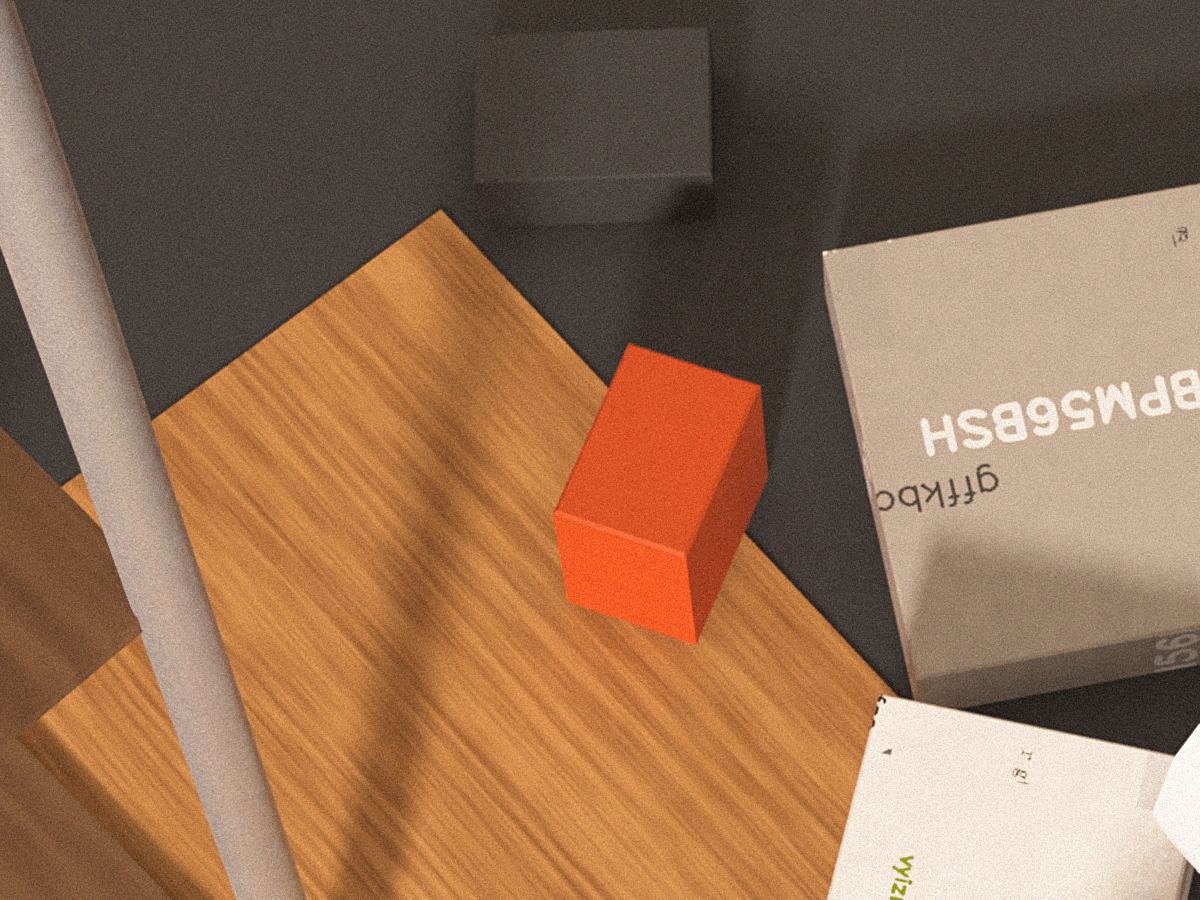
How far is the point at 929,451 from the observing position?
4.571ft

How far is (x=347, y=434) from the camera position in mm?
1437

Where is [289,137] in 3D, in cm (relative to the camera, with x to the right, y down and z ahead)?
(-9.4, -9.5, 148.5)

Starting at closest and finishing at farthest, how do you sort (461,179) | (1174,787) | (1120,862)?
(1174,787)
(1120,862)
(461,179)

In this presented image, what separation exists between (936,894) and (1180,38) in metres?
0.32

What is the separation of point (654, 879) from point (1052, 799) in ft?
0.41

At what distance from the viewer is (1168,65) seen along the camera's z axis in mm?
1476

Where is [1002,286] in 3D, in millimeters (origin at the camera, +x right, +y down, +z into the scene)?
(116, -47, 1416)

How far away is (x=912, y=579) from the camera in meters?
1.38

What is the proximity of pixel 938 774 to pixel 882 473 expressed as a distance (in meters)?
0.11

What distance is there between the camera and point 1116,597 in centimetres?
136.9

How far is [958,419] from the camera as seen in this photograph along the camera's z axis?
1.40 m

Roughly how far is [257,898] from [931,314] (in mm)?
309

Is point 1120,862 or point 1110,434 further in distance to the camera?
point 1110,434

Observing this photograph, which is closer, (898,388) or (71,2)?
(898,388)

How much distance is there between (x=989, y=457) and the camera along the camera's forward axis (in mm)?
1391

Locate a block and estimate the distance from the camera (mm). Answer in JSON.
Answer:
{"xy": [662, 493], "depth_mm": 1355}

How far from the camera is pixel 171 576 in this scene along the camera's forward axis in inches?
41.30
